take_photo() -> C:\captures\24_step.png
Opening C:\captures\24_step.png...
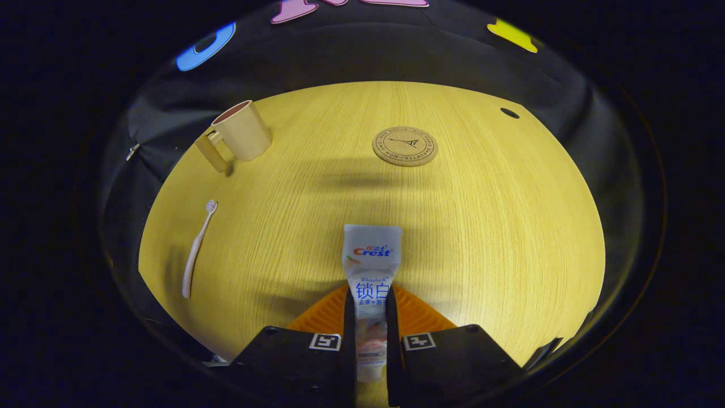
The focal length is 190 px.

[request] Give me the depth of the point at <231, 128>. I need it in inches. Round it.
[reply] ~8 inches.
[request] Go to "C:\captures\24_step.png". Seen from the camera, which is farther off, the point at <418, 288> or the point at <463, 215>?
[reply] The point at <463, 215>.
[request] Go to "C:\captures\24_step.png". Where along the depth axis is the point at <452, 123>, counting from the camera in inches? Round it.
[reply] ~10 inches.
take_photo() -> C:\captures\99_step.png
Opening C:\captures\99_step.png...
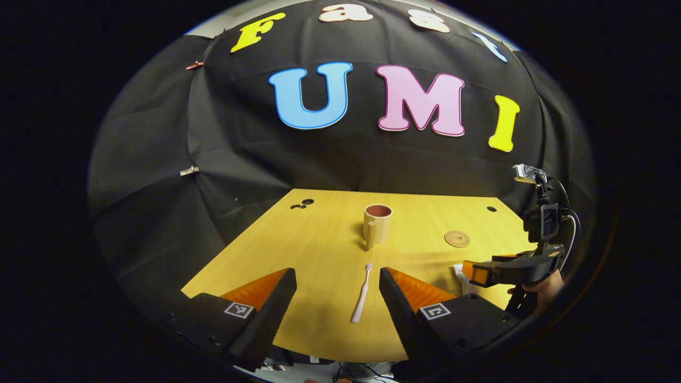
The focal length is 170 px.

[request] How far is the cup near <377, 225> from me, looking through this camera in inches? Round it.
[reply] ~16 inches.
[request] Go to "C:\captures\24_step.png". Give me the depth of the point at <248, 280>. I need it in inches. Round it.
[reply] ~6 inches.
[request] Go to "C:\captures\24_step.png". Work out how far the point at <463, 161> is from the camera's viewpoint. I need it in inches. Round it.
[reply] ~8 inches.
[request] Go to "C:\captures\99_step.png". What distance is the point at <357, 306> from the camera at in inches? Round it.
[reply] ~10 inches.
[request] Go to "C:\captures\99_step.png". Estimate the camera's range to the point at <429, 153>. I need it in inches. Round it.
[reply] ~23 inches.
